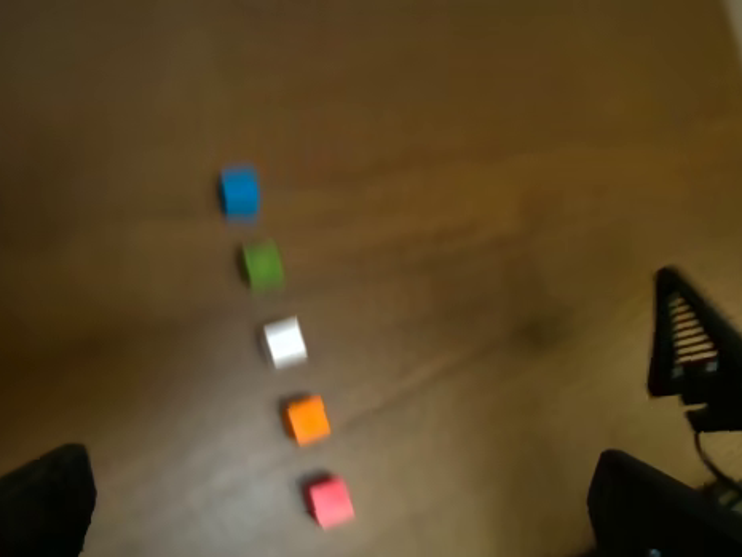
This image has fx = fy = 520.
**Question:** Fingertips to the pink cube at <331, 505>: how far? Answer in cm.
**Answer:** My estimate: 30.3 cm.

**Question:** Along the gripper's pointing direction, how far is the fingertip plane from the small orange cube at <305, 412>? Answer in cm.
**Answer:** 22.8 cm along the approach axis.

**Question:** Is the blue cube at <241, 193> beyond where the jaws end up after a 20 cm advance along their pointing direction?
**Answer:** Yes

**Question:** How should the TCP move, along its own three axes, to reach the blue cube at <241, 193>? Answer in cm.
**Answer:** In the tool frame, the offset from the fingertips to the blue cube at <241, 193> is 9.4 cm left, 4.1 cm down and 32.0 cm forward.

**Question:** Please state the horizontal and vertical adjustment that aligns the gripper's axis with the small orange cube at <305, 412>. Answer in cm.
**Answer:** It's 3.7 cm left and 17.9 cm down in the gripper's frame.

